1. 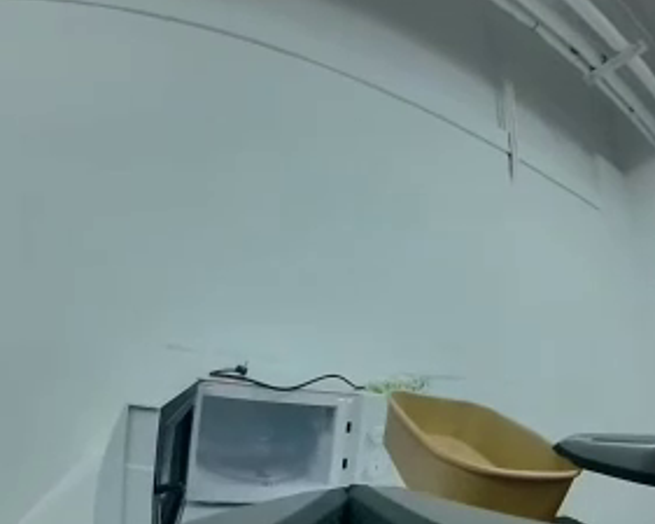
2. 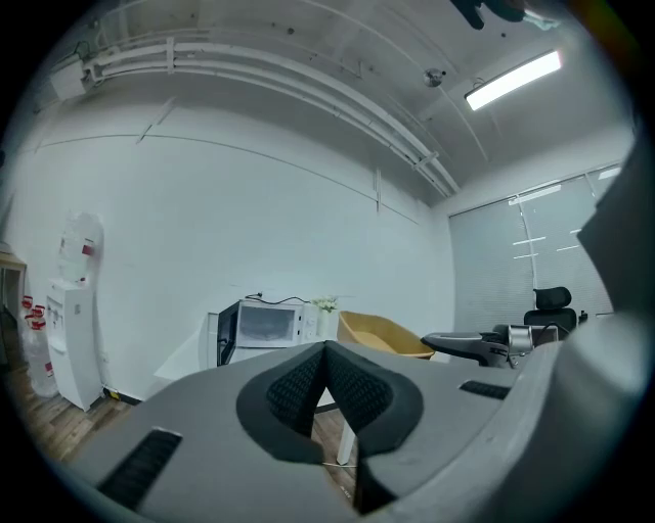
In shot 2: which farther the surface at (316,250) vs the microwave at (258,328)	The surface at (316,250).
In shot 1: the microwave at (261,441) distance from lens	0.708 m.
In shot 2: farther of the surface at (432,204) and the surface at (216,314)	The surface at (432,204).
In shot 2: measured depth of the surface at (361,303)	1.459 m.
